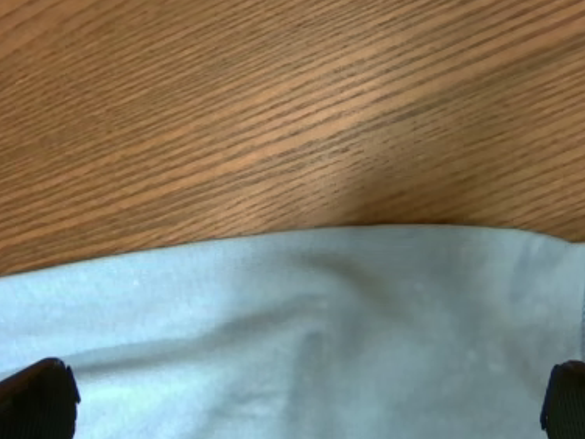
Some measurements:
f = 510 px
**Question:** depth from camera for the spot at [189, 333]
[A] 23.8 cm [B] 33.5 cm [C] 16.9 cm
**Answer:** A

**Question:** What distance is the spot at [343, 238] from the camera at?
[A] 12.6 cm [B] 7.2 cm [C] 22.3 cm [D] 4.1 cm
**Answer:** C

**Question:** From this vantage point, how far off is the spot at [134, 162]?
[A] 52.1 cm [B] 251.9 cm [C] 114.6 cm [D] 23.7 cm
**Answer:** D

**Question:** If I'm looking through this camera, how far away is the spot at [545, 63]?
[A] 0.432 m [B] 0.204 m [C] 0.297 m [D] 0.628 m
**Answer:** B

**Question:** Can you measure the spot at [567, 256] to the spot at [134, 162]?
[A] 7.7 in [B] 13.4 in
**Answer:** A

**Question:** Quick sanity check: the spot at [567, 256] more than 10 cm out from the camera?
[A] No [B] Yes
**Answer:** B

